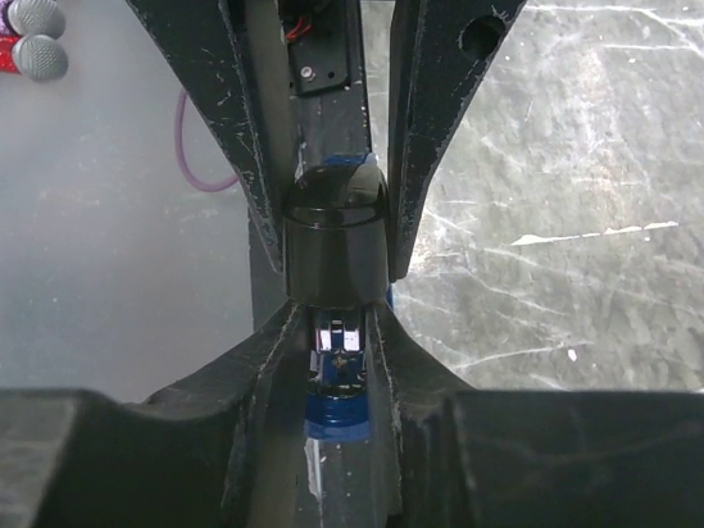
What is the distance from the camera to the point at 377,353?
0.100 meters

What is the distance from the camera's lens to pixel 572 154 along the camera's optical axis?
1.213ft

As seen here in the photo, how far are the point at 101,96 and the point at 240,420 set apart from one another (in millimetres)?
569

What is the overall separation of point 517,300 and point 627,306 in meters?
0.074

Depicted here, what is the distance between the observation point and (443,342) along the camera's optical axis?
15.36 inches

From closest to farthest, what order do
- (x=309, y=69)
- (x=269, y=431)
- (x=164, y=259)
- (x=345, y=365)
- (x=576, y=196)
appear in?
(x=269, y=431) < (x=345, y=365) < (x=576, y=196) < (x=309, y=69) < (x=164, y=259)

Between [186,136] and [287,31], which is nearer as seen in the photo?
[287,31]

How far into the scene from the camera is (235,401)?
0.072 m

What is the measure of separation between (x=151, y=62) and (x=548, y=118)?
0.395 meters

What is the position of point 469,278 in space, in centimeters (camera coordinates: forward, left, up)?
(38.7, -9.0, -1.1)

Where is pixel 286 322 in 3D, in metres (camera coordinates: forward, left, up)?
(0.120, 0.015, -0.014)

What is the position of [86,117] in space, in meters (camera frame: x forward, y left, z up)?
(0.539, 0.289, 0.160)

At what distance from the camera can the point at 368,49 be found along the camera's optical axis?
0.436 meters

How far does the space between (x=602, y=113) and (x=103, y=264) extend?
1.561ft

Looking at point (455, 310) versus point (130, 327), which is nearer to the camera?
point (455, 310)

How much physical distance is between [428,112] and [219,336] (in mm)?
389

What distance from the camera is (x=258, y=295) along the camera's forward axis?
44.4 cm

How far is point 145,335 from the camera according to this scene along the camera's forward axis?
485 mm

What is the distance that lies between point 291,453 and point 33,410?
85 millimetres

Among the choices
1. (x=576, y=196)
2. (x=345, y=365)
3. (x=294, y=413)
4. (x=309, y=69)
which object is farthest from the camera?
(x=309, y=69)

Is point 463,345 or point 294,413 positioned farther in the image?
point 463,345

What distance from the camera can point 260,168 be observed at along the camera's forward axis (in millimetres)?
117

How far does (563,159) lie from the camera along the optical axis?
37.2 centimetres
